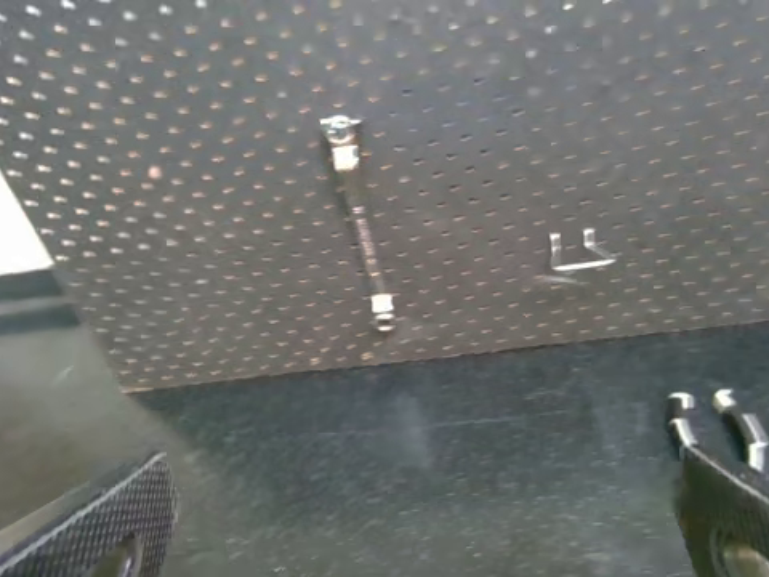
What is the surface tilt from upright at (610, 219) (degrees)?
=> 10 deg
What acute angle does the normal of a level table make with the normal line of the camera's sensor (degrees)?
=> 50 deg
